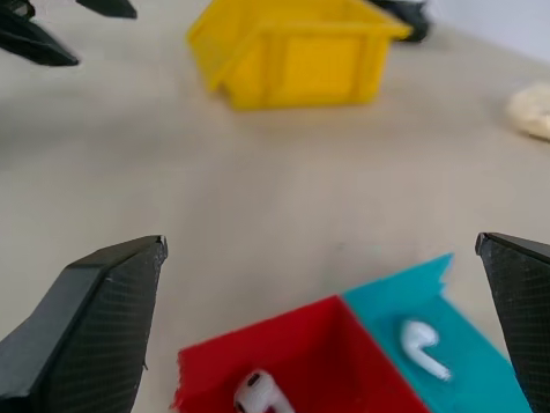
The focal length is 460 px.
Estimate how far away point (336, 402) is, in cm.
19.8
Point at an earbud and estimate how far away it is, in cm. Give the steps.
Position in the image: (418, 336)
Edges: (413, 321), (431, 373)
Span in pixels = √((431 - 413)² + (373 - 321)²) = 55 px
Physical span ≈ 2.5 cm
Depth = focal length × physical span / span in pixels = 460 × 2.5 / 55 = 20.9 cm
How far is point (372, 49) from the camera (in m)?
0.419
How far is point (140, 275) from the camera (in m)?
0.087
